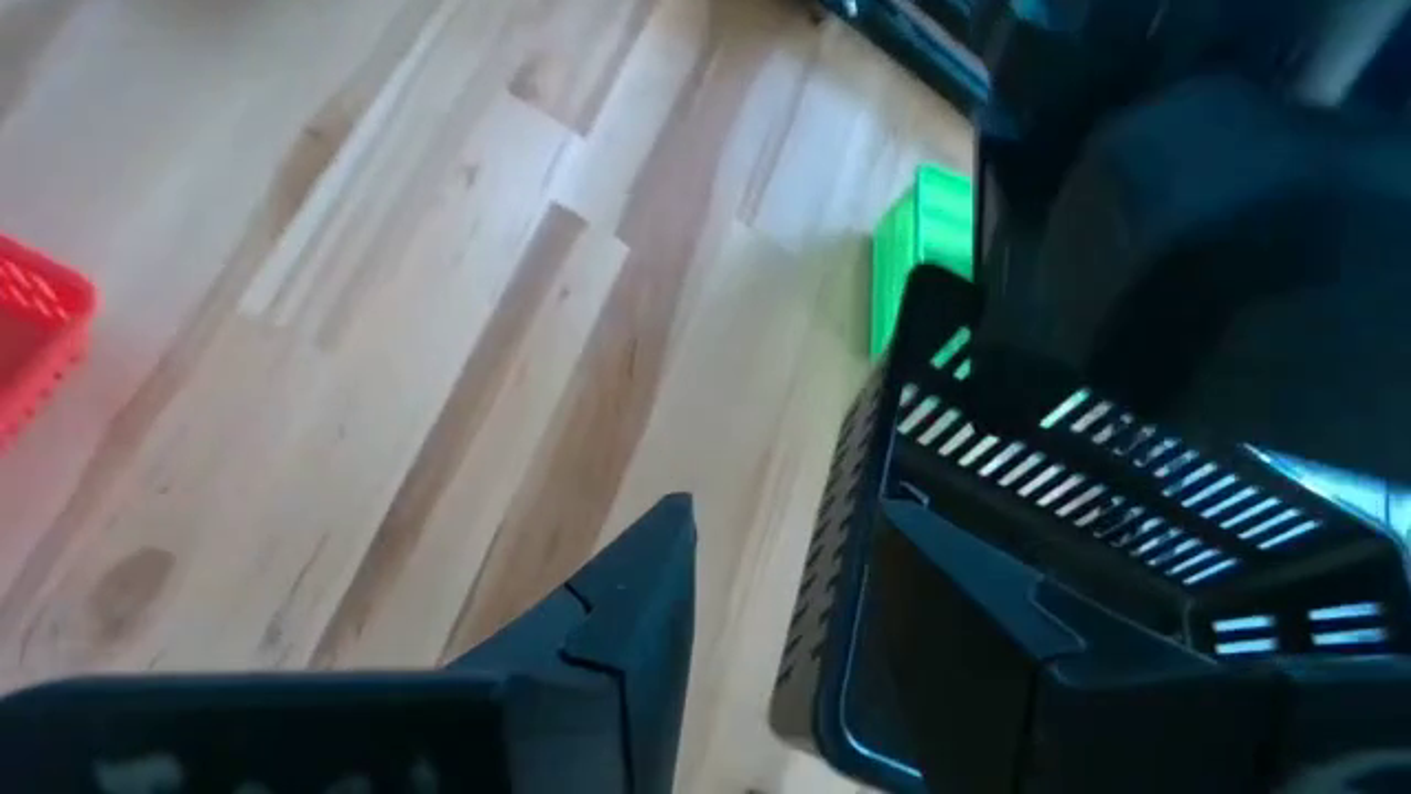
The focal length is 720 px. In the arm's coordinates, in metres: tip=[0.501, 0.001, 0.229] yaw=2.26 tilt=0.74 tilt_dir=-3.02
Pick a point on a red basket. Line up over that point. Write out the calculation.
Red basket: pixel (47, 294)
Where the gripper would land: (503, 557)
Error right in the picture ≈ -0.159 m
Error up in the picture ≈ 0.078 m
Picture right, in the arm's axes = (cos(yaw), sin(yaw)) = (cos(2.26), sin(2.26)) = (-0.636, 0.772)
Picture up, in the arm's axes = (-sin(yaw), cos(yaw)) = (-0.772, -0.636)
Move = error right × picture right + error up × picture up = -0.159 × (-0.636, 0.772) + 0.078 × (-0.772, -0.636) = (0.041, -0.172) m
Goal = tip + move = (0.501, 0.001) + (0.041, -0.172) = (0.542, -0.171) m
Distance to move = √(0.041² + (-0.172)²) = 0.177 m
Lined up before moving (within 0.02 m)? 0.177 ≥ 0.02, so no
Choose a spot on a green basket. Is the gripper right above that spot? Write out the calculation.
Green basket: pixel (929, 223)
Where the gripper would land: (503, 557)
Error right in the picture ≈ 0.216 m
Error up in the picture ≈ 0.191 m
Picture right, in the arm's axes = (cos(yaw), sin(yaw)) = (cos(2.26), sin(2.26)) = (-0.636, 0.772)
Picture up, in the arm's axes = (-sin(yaw), cos(yaw)) = (-0.772, -0.636)
Move = error right × picture right + error up × picture up = 0.216 × (-0.636, 0.772) + 0.191 × (-0.772, -0.636) = (-0.285, 0.045) m
Goal = tip + move = (0.501, 0.001) + (-0.285, 0.045) = (0.216, 0.046) m
Distance to move = √((-0.285)² + 0.045²) = 0.289 m
Lined up (within 0.02 m)? 0.289 ≥ 0.02, so no
